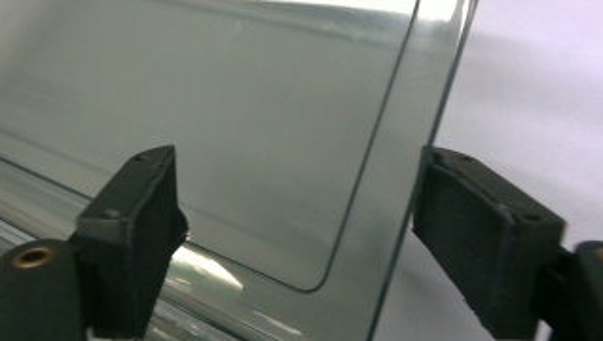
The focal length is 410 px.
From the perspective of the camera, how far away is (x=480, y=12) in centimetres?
15.1

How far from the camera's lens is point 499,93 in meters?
0.141

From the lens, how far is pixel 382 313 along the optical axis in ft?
0.409

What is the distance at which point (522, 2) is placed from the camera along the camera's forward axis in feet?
0.493

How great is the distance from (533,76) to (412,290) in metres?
0.081

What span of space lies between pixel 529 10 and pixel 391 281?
10.6 cm

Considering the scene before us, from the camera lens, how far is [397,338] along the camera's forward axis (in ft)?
0.399

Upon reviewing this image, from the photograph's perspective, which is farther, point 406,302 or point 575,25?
point 575,25

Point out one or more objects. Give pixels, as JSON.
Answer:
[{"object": "transparent lid", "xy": [220, 93]}]

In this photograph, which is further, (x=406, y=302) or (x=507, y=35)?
(x=507, y=35)

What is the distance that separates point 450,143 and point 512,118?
0.077 feet

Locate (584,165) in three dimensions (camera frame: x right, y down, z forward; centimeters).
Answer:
(8.3, -0.2, 13.0)

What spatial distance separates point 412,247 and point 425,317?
0.083 feet

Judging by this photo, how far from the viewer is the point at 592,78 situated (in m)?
0.138

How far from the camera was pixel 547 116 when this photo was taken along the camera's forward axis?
0.447 ft

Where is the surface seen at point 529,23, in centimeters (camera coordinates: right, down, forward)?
(7.8, -5.1, 14.7)

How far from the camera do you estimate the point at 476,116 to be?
0.457 feet
